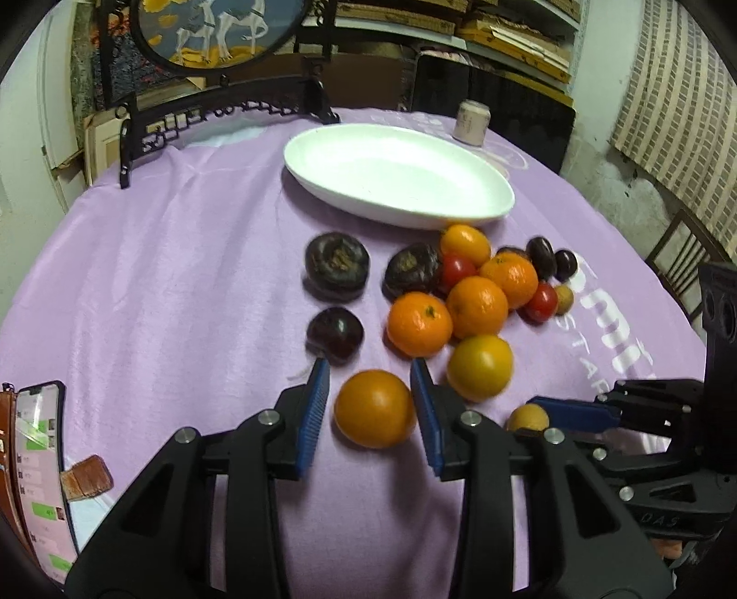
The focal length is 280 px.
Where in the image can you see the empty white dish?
(323,178)

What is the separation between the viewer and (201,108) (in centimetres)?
33.6

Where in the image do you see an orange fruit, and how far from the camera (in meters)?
[374, 409], 0.105 meters

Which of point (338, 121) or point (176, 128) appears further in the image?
point (338, 121)

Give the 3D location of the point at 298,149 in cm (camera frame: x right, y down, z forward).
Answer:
(-7.9, -16.1, 28.4)

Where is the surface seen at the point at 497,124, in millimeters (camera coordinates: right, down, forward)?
(609, -791, 1066)

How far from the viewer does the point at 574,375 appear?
16.1 cm

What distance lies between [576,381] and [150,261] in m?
0.342

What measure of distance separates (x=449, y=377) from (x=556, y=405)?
6.8cm

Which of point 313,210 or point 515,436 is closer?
point 515,436

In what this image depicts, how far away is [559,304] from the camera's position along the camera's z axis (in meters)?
0.191

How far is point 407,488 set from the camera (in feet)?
0.361

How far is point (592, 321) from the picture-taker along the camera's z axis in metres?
0.202

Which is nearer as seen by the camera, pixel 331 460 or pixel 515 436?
pixel 515 436

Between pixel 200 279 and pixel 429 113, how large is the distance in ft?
3.899

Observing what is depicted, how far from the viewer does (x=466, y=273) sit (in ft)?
0.609

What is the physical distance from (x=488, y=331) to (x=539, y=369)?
5.8cm

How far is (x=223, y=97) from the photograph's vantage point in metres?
0.345

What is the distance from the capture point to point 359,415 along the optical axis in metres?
0.106
